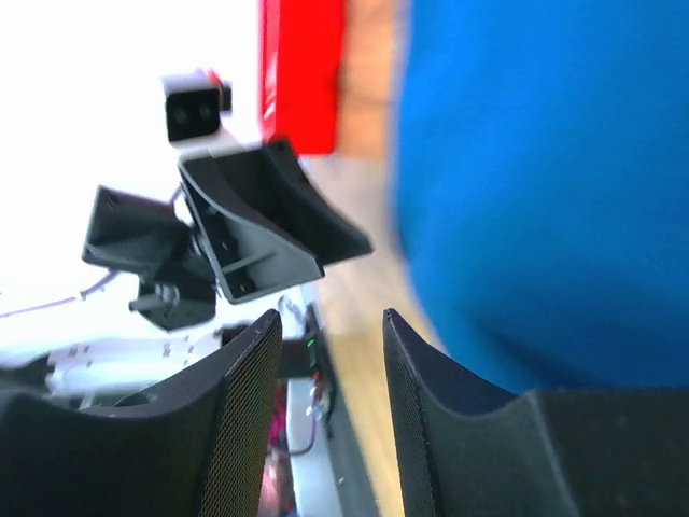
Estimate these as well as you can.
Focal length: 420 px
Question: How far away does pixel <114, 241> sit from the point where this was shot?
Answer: That's 0.318 meters.

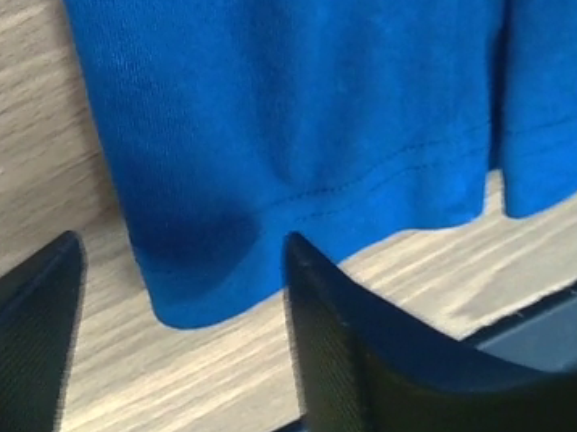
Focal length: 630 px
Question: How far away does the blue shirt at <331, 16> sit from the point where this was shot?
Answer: That's 0.142 meters.

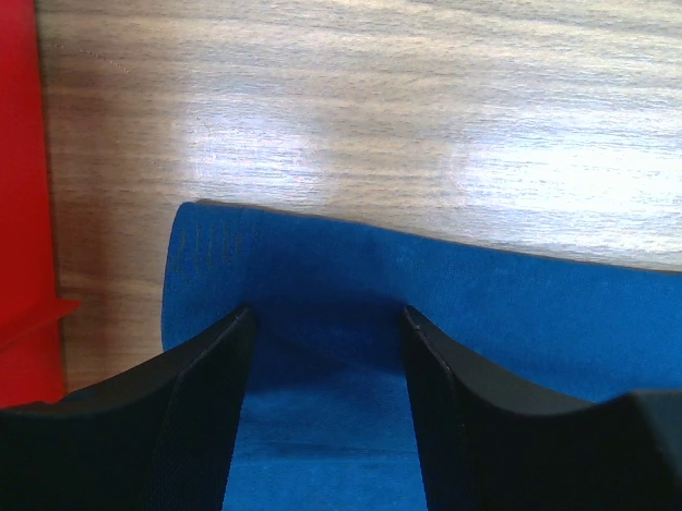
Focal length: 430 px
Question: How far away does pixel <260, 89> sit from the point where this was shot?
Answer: That's 0.137 meters.

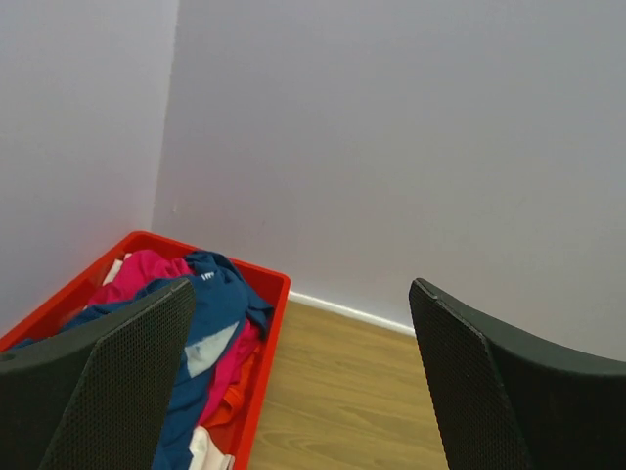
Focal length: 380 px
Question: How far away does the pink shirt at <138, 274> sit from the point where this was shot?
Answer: That's 0.580 meters.

